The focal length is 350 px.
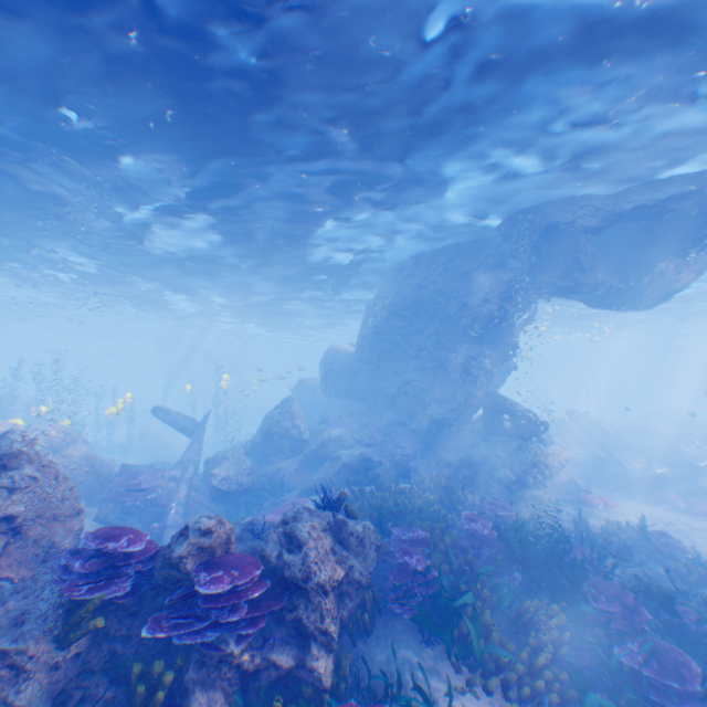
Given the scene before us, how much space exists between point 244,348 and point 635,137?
223ft

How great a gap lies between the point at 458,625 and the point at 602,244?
50.2 feet

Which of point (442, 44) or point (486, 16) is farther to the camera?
point (442, 44)

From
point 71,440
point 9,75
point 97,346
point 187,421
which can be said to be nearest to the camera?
point 9,75

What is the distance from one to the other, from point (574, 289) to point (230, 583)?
1621 cm

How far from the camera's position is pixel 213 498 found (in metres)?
15.3

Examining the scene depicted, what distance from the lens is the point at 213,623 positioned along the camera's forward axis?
5031 millimetres

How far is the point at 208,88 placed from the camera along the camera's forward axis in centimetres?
846

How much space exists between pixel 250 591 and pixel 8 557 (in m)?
4.48

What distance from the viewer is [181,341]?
46688mm

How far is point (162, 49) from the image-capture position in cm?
746

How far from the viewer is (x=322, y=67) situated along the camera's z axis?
7.88m

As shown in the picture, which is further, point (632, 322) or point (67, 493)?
point (632, 322)

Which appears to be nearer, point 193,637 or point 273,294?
point 193,637

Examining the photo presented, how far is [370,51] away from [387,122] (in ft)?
6.85

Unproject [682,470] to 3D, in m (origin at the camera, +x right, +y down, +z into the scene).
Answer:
(20.24, 7.18, 21.77)

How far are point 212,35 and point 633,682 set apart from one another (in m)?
14.2

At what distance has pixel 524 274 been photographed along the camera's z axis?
52.9ft

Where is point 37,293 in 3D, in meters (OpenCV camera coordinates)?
(-25.11, -4.78, 28.05)

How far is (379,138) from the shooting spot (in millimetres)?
10125

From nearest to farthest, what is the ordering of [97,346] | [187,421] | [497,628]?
[497,628], [187,421], [97,346]

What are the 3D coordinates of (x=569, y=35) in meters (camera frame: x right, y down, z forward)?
(4.35, -6.39, 7.12)

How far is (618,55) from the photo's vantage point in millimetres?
7535
